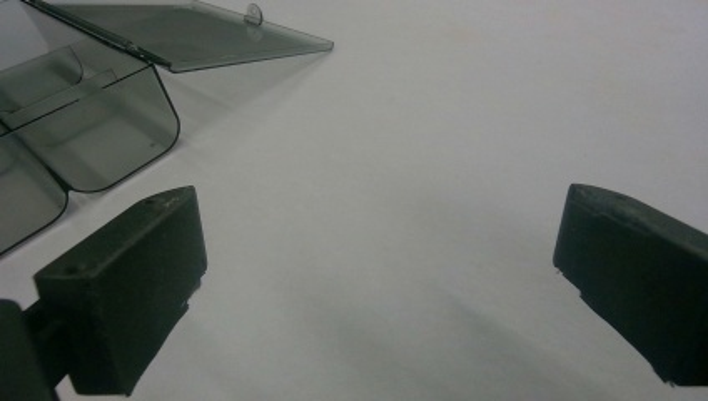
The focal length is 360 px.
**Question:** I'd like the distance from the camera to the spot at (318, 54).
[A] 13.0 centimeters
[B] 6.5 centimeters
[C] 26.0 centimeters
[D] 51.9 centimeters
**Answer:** C

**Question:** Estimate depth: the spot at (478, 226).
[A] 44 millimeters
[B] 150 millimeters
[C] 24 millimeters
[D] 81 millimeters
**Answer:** B

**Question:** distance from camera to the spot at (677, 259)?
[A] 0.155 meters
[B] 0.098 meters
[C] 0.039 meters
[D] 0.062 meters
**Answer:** D

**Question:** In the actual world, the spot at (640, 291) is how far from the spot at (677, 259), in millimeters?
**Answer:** 10 millimeters

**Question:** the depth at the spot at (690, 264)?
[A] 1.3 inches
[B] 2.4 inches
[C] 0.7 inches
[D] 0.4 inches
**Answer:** B

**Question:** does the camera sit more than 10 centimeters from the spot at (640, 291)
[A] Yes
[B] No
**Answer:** B

